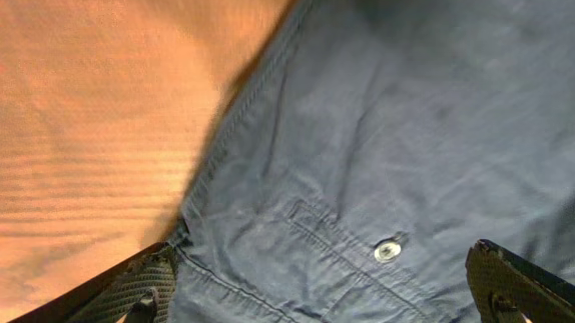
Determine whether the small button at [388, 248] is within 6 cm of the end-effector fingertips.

Nope.

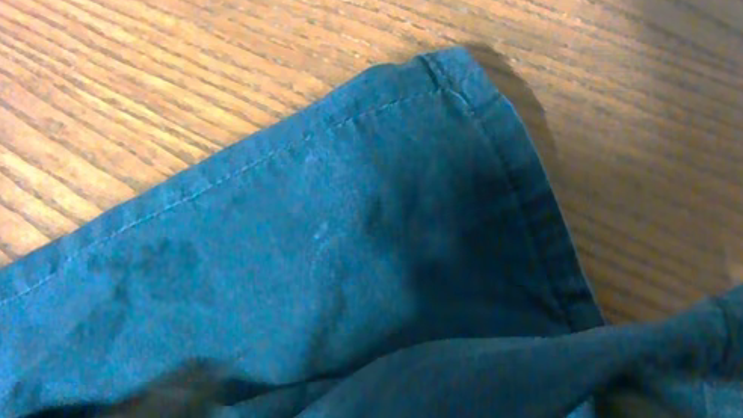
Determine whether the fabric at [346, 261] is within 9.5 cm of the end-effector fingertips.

Yep.

